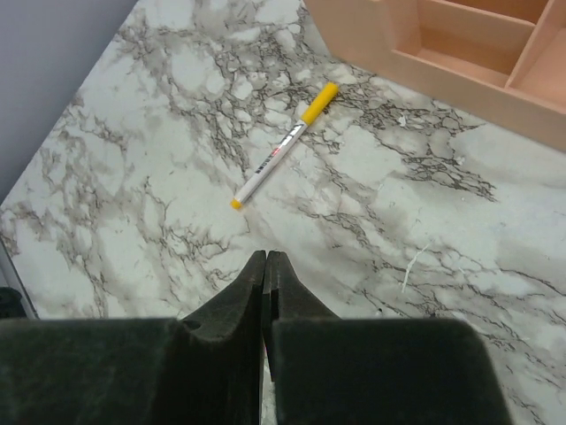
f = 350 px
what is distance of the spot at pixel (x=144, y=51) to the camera 46.5 centimeters.
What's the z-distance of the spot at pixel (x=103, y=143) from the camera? 45.0 centimeters.
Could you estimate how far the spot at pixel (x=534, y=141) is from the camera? 23.1 centimeters.
